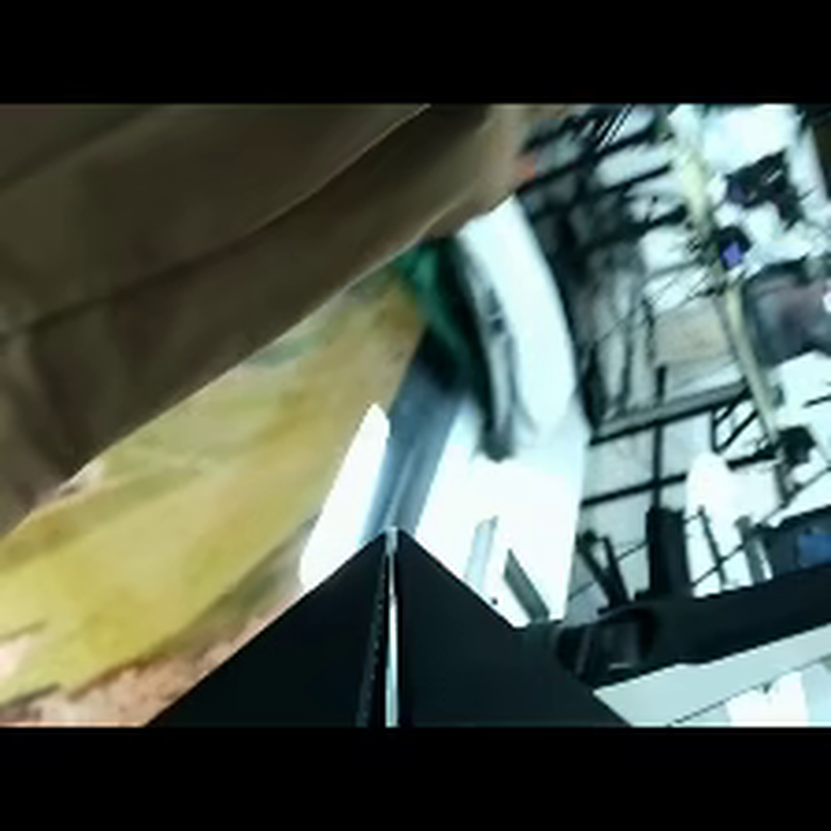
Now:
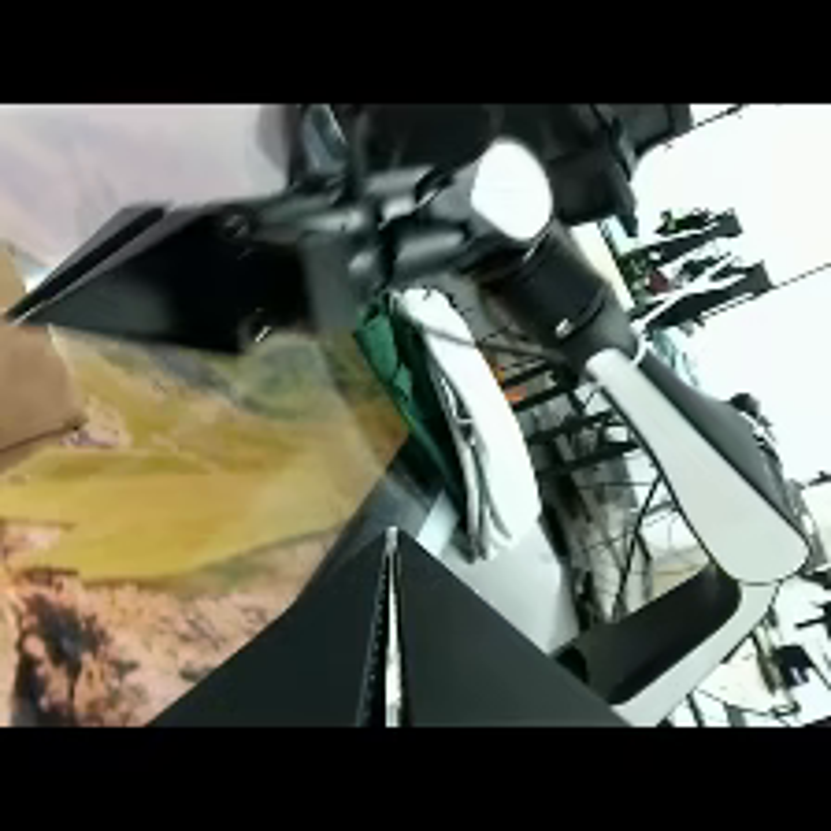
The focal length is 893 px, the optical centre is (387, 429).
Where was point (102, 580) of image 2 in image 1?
[90, 681]
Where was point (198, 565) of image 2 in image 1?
[202, 605]
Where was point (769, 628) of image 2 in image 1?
[777, 408]
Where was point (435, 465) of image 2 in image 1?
[459, 359]
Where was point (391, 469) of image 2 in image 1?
[411, 378]
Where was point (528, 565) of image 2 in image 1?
[556, 439]
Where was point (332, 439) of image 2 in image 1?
[344, 365]
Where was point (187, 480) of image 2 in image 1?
[180, 495]
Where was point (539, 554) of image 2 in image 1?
[567, 421]
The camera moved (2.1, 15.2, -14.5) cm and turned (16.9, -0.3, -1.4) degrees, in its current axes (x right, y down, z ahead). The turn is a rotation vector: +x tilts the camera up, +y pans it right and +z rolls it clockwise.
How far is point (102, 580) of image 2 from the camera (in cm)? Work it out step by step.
Match in image 1: (90, 681)
Lens distortion: small
With the camera's turn undone = (90, 681) rotated by (-16.9, 0.3, 1.4) degrees = (43, 992)
Shift in y = 992 - 580 = 412 px
Pixels from centre = 992 - 429 = 563 px
Depth = (focal length * move down - pixels from centre * move ahead) / shift = (893 * 15.2 - 563 * (-14.5)) / 412 = (13573.6 - (-8163.5)) / 412 = 21737.1 / 412 = 52.8 cm
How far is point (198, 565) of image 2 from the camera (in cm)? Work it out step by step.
Match in image 1: (202, 605)
Lens distortion: small
With the camera's turn undone = (202, 605) rotated by (-16.9, 0.3, 1.4) degrees = (179, 899)
Shift in y = 899 - 565 = 334 px
Pixels from centre = 899 - 429 = 470 px
Depth = (focal length * move down - pixels from centre * move ahead) / shift = (893 * 15.2 - 470 * (-14.5)) / 334 = (13573.6 - (-6815)) / 334 = 20388.6 / 334 = 61.0 cm
